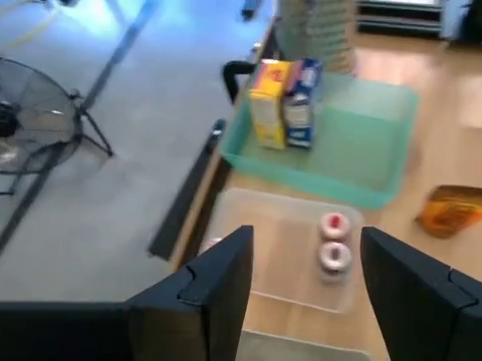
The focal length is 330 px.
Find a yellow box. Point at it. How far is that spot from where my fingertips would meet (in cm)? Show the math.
Where the fingertips would meet: at (306, 240), depth: about 11.0 cm
Yellow box: at (269, 84), depth: about 43.0 cm
Forward = object depth - fingertip depth = 43.0 - 11.0 = 32.0 cm
Right of the fingertips: about -1.9 cm
Down from the fingertips: about -15.0 cm
Distance = sqrt(forward^2 + right^2 + down^2) = sqrt(32.0^2 + (-1.9)^2 + (-15.0)^2) = 35.4 cm
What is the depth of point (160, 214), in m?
1.435
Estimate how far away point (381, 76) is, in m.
0.579
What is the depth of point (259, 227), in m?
0.474
